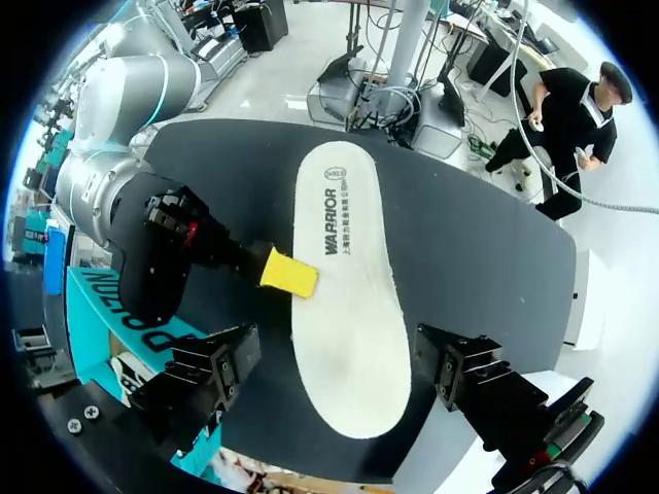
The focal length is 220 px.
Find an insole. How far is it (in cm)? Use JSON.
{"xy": [351, 347], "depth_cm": 14.4}
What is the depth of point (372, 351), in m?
0.14
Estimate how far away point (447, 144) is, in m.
0.89
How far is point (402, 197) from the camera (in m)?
0.33
